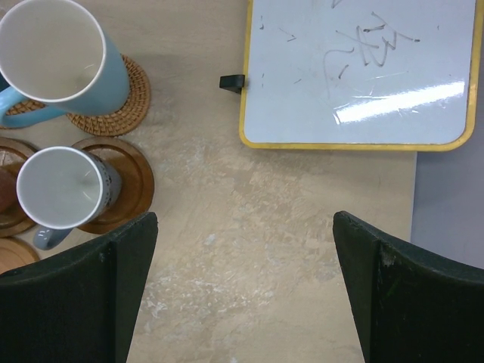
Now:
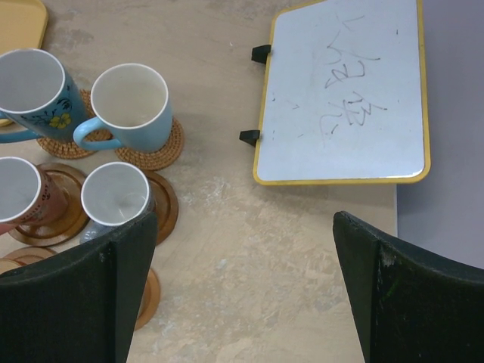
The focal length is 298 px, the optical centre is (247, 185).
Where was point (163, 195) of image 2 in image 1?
[133, 167]
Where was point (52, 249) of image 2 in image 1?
[17, 237]
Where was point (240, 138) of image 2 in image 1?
[221, 86]
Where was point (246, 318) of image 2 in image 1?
[240, 294]
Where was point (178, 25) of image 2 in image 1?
out of view
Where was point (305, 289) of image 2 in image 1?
[305, 260]
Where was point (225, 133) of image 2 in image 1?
[203, 78]
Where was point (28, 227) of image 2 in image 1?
out of view
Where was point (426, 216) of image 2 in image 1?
[452, 169]
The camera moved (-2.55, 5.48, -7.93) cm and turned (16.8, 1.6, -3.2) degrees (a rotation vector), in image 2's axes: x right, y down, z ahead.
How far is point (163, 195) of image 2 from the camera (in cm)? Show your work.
Match in image 1: (133, 167)
Lens distortion: small
Corrected for the turn = (133, 167) rotated by (-16.8, -1.6, 3.2) degrees = (119, 249)
Disparity in y = 249 - 195 = 54 px
Pixels from centre = 249 - 185 = 64 px
Depth = (focal length × move down - pixels from centre × move ahead) / disparity = (298 × 5.48 - 64 × (-7.93)) / 54 = (1633.04 - (-507.52)) / 54 = 2140.56 / 54 = 39.6 cm
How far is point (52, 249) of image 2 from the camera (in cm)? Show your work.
Match in image 1: (17, 237)
Lens distortion: small
Corrected for the turn = (17, 237) rotated by (-16.8, -1.6, 3.2) degrees = (-25, 322)
Disparity in x = -25 - 52 = -77 px
Pixels from centre = -25 - 247 = -272 px
Depth = (focal length × move right - pixels from centre × move ahead) / disparity = (298 × (-2.55) - (-272) × (-7.93)) / (-77) = (-759.9 - 2156.96) / (-77) = -2916.86 / (-77) = 37.9 cm
